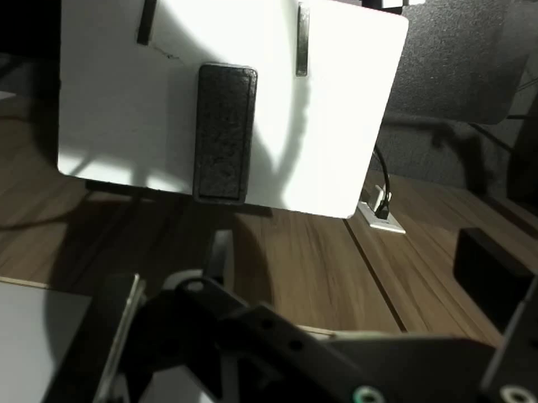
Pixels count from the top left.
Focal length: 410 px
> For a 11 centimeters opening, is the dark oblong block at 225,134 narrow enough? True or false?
true
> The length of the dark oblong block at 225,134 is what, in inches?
5.0 inches
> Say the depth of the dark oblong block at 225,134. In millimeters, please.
379 millimeters
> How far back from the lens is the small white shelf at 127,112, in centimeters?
38.4 centimeters
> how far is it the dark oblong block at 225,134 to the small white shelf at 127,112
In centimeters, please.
9.4 centimeters
